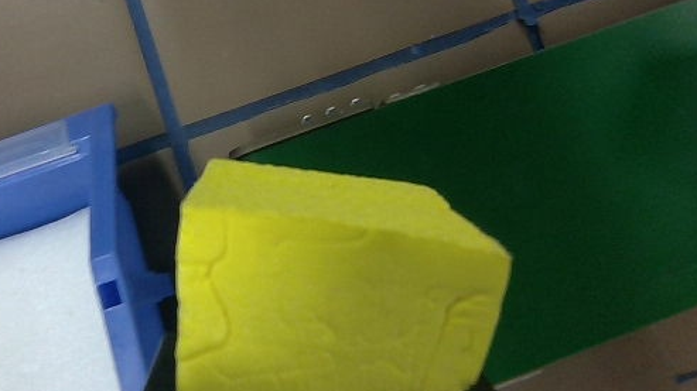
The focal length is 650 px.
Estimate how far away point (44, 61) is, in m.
0.432
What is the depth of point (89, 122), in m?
0.364
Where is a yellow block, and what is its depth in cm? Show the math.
Pixel: (335, 329)
Edge pixels: (177, 313), (498, 318)
Size in pixels = sqrt((498 - 177)^2 + (318 - 313)^2) = 321 px
Real size ≈ 5.6 cm
Distance from the camera = focal length * real size / size in pixels = 650 * 5.6 / 321 = 11.3 cm
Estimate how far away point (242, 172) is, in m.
0.140
